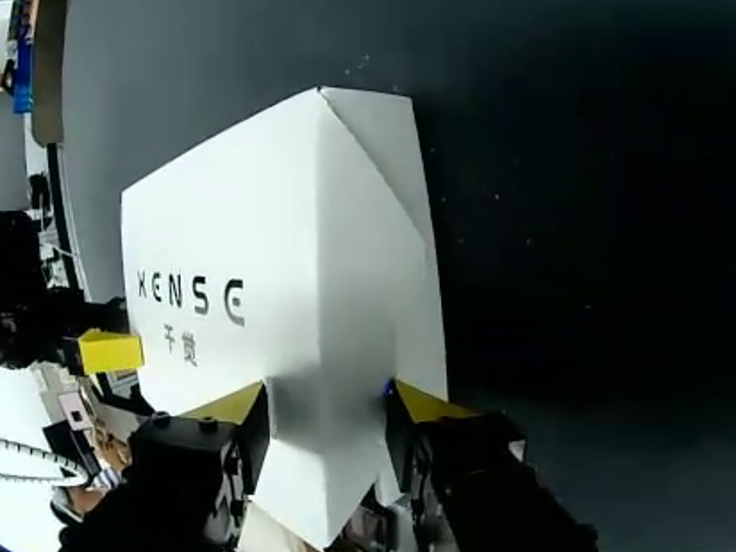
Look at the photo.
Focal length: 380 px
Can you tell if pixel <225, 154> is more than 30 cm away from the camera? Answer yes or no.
no
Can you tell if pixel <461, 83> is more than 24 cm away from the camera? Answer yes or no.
no
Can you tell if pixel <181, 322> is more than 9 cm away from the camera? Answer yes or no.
yes
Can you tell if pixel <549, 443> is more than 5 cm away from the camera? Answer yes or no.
yes
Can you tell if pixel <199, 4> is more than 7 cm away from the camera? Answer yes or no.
yes
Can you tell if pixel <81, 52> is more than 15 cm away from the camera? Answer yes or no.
yes
